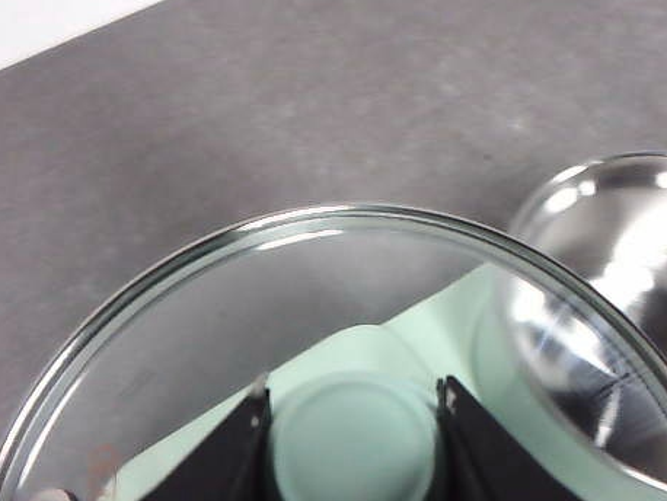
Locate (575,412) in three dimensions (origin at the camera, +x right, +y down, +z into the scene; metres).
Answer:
(0.063, 0.042, 0.171)

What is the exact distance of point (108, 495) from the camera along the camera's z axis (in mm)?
159

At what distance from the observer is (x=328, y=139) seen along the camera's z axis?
0.495 meters

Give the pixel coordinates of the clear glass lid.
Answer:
(242,318)

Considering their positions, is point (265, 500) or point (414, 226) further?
point (414, 226)

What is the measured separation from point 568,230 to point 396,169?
190mm

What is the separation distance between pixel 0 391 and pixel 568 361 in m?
0.357

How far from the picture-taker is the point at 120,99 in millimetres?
522

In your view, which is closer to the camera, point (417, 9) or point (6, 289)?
point (6, 289)

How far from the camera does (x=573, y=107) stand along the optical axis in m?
0.502

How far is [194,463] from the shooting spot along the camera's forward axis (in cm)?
9.2

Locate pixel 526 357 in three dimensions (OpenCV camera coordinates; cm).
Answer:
(5.2, 2.9, 17.6)

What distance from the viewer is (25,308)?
43.5cm

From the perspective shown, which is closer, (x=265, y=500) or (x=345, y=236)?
(x=265, y=500)

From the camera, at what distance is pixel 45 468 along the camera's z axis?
155 mm

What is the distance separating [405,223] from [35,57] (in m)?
0.472

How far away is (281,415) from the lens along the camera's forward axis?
4.00 inches
